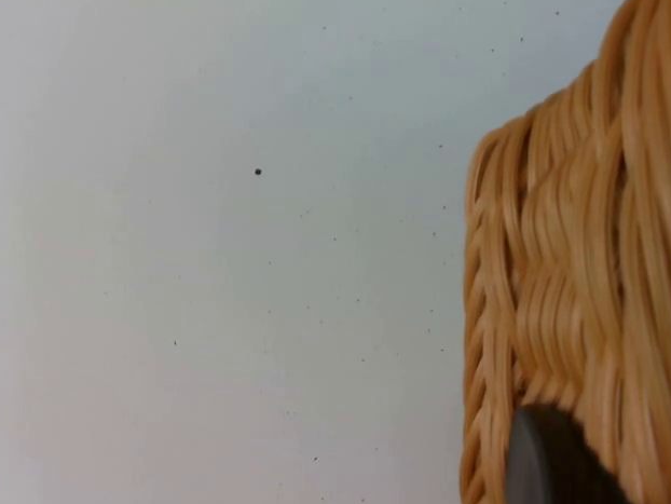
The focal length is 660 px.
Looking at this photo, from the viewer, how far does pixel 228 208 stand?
0.813 feet

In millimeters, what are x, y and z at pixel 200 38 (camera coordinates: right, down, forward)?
(-51, -81, 254)

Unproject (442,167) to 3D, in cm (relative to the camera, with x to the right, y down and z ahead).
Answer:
(4.6, -3.6, 28.1)

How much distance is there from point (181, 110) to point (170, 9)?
3.9 centimetres

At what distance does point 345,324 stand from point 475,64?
13.1cm

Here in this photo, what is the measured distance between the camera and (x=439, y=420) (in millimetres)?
264

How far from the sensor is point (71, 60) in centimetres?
23.7

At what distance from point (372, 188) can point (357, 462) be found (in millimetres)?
107

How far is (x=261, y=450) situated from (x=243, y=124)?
0.400 feet

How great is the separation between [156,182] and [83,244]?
3.3 centimetres

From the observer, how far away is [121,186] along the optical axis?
236mm

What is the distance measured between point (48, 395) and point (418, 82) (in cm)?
18.7

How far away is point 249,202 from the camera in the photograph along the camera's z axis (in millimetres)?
251

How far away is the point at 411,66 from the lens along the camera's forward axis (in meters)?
0.283

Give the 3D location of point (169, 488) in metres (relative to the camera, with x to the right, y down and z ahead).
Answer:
(-0.056, 0.080, 0.226)

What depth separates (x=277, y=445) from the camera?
0.241 metres

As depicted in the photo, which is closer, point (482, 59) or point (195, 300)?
point (195, 300)

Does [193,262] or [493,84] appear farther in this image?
[493,84]

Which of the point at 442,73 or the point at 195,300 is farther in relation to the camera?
the point at 442,73

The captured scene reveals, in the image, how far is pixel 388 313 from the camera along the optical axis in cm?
26.3

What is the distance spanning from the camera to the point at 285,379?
9.66 inches
